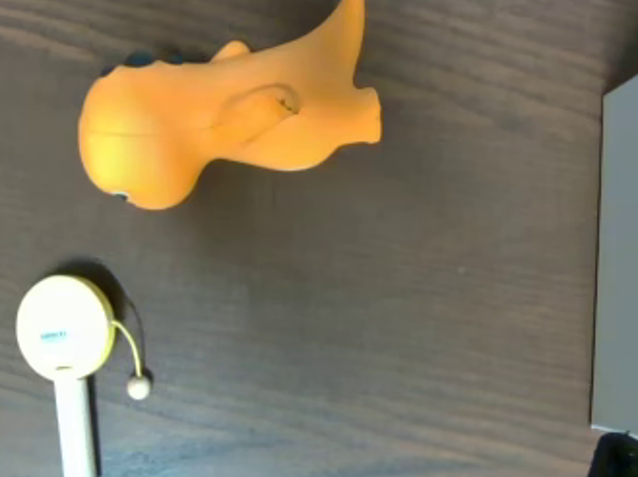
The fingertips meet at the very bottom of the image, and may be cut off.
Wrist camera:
Looking down the gripper's axis, the fingertips are behind the orange toy at 268,107 by 19 centimetres.
